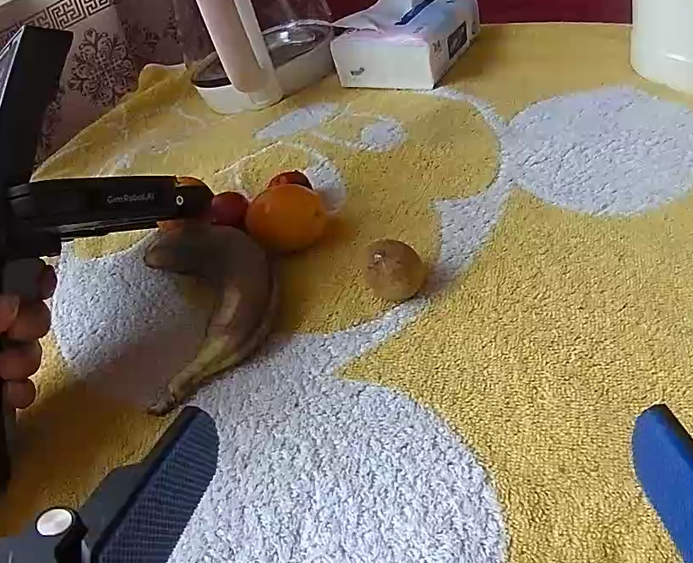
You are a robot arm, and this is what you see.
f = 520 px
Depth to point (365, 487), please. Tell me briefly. Estimated at 17.0 centimeters.
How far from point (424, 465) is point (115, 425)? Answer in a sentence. The distance is about 14.5 centimeters.
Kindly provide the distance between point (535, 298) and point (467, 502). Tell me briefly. Straight line: 9.5 centimeters.
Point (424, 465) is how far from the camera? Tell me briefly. Around 17.1 centimeters.
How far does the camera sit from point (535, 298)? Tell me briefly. 21.1 centimeters, roughly.
